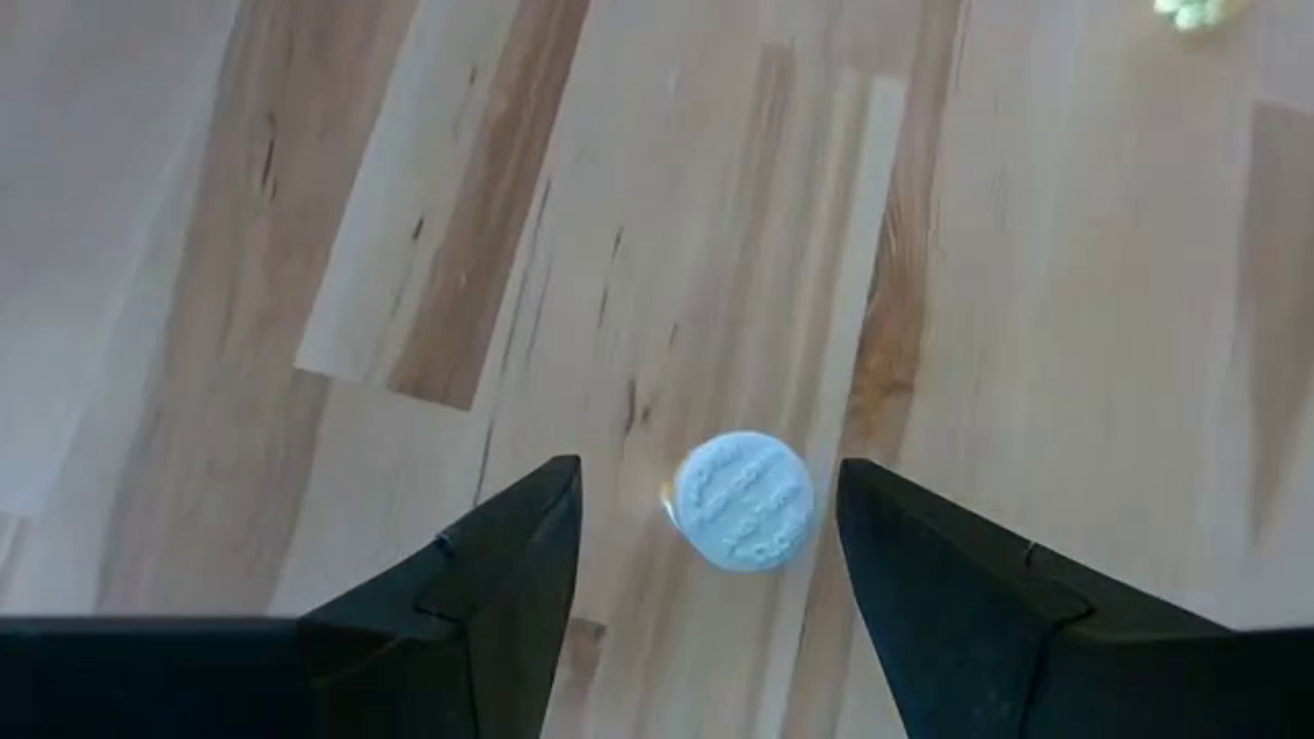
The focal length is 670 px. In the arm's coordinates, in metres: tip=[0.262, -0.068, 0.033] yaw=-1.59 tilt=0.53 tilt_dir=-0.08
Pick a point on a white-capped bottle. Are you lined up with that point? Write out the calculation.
White-capped bottle: pixel (740, 499)
Spot straight below the gripper: (723, 491)
Error right in the image: about -0.001 m
Error up in the image: about -0.001 m
Image right, in the arm's axes = (cos(yaw), sin(yaw)) = (cos(-1.59), sin(-1.59)) = (-0.019, -1.000)
Image up, in the arm's axes = (-sin(yaw), cos(yaw)) = (1.000, -0.019)
Move = error right * image right + error up * image up = -0.001 * (-0.019, -1.000) + (-0.001) * (1.000, -0.019) = (-0.001, 0.001) m
Goal = tip + move = (0.262, -0.068) + (-0.001, 0.001) = (0.261, -0.067) m
Length of the move = sqrt((-0.001)^2 + 0.001^2) = 0.001 m
Lined up (within 0.02 m)? 0.001 < 0.02, so yes
